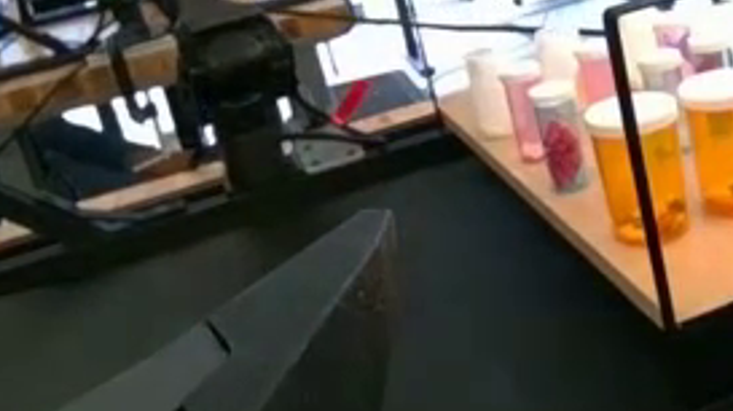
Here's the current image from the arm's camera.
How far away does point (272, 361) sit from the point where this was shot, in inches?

About 2.8 in.

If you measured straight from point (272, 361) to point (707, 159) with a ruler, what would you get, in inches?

About 15.4 in.

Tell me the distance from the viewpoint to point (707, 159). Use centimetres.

About 41.8 cm.

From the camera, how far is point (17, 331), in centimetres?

About 65.9 cm.

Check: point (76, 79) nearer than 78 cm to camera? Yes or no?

No.

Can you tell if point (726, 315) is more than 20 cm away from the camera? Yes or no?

Yes.

